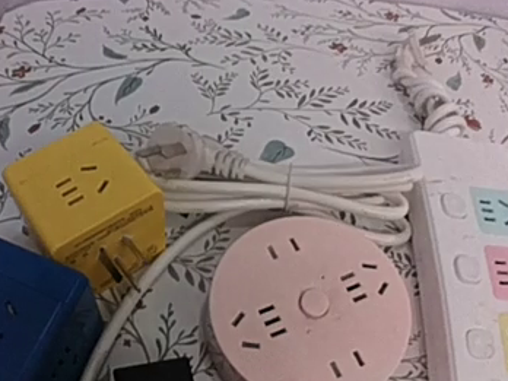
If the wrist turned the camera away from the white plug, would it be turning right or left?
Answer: right
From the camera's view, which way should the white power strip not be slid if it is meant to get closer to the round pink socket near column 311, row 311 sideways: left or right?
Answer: right
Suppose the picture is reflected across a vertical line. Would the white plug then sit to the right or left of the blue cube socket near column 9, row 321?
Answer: left
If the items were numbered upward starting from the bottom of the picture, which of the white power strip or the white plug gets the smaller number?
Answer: the white power strip
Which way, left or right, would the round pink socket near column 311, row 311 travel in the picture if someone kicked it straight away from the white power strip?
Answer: left
